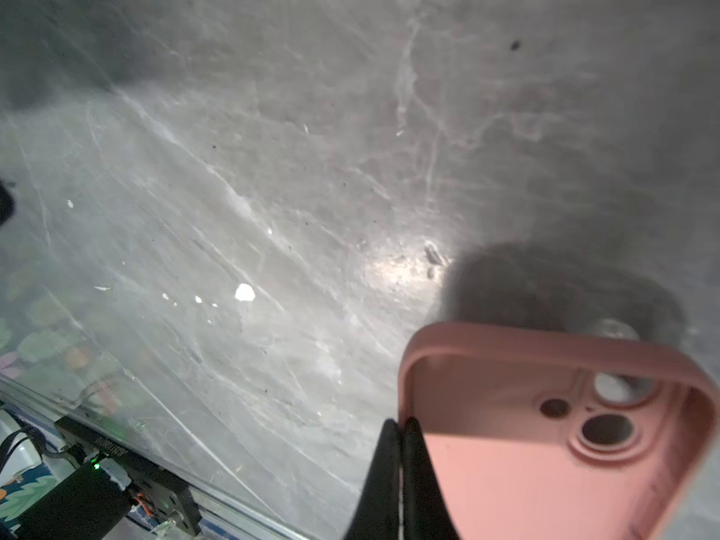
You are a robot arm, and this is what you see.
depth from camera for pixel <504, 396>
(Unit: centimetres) 8.7 centimetres.
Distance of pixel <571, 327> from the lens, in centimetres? Maybe 8.2 centimetres.
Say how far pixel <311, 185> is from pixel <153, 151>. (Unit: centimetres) My estimate is 7.8 centimetres.
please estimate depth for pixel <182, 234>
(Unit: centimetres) Approximately 15.1 centimetres.
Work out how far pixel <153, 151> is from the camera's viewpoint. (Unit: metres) About 0.136 metres from the camera.
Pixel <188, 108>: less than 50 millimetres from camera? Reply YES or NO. NO
